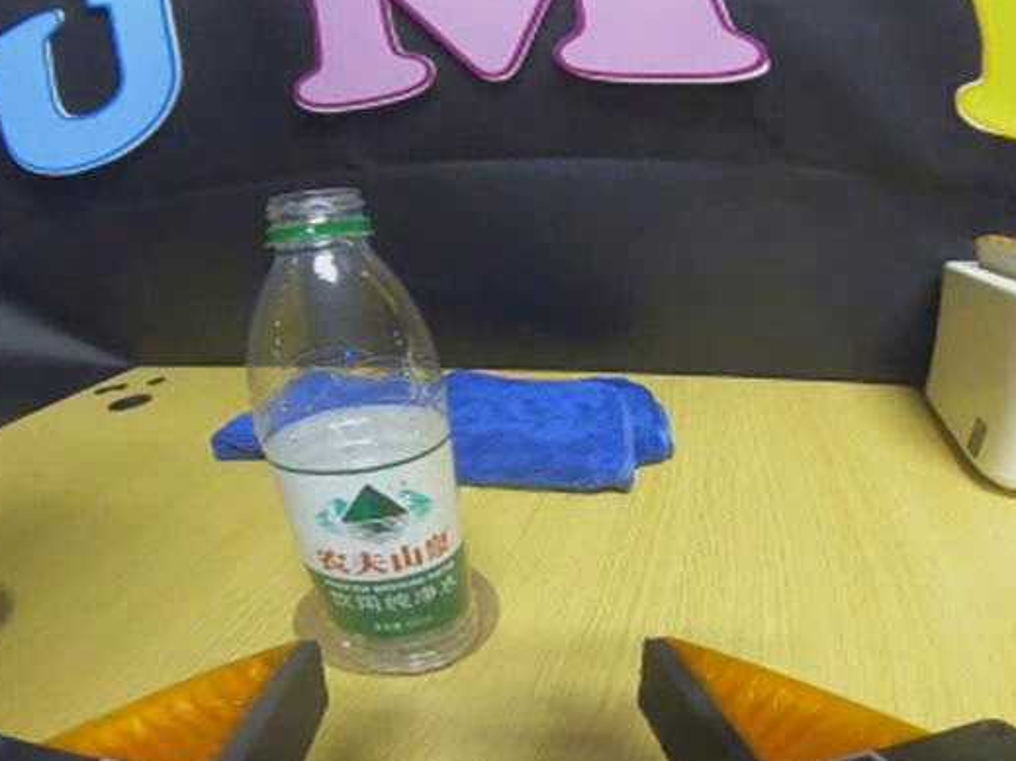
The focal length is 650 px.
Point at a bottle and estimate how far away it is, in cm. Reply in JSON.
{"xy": [345, 378], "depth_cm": 19.1}
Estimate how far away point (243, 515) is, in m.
0.420
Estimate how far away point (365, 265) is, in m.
0.187
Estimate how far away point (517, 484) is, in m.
0.413
